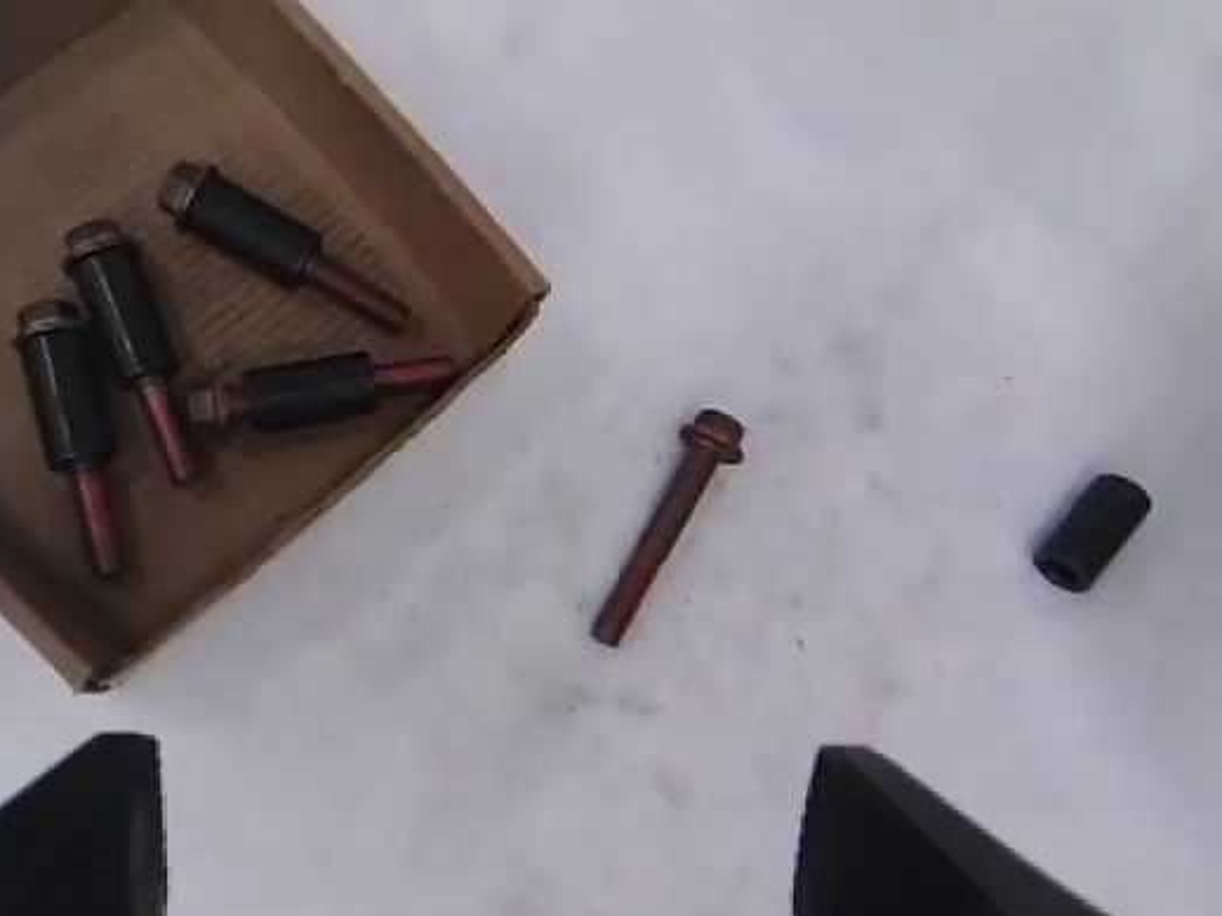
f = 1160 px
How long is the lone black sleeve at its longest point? approx. 3.8 cm
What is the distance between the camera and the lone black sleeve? approx. 34.5 cm
